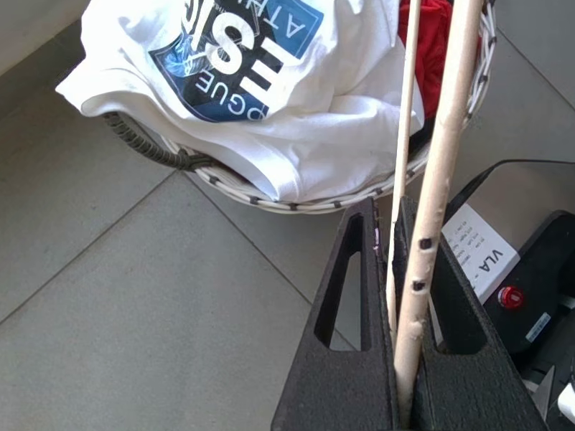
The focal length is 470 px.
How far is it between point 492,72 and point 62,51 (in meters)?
0.712

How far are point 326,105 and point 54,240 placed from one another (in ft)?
1.774

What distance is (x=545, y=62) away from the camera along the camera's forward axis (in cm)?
82.7

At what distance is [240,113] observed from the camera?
40.9 centimetres

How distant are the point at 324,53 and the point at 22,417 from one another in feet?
2.284

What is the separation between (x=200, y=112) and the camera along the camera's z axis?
0.424 meters

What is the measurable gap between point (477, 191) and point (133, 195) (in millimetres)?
523

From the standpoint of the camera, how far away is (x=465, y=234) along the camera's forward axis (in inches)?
20.92

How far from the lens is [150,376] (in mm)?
744

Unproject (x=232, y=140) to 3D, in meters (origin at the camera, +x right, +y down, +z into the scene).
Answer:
(-0.049, -0.068, 0.443)

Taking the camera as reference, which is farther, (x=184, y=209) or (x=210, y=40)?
(x=184, y=209)

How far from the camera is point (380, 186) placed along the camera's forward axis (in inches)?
18.71

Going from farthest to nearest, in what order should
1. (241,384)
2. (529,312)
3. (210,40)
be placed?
(241,384), (529,312), (210,40)

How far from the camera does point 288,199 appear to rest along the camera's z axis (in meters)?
0.441

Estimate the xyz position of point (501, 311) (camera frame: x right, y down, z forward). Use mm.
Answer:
(253, 114, 526)

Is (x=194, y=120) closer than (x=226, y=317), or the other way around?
(x=194, y=120)

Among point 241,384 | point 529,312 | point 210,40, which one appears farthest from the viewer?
point 241,384

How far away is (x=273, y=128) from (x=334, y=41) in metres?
0.089

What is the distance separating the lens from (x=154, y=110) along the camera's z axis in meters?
0.426

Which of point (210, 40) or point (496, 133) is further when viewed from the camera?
point (496, 133)

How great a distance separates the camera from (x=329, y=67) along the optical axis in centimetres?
39.3

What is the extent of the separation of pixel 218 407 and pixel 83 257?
1.029 ft

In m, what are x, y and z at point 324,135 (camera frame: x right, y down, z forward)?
(0.034, -0.071, 0.416)
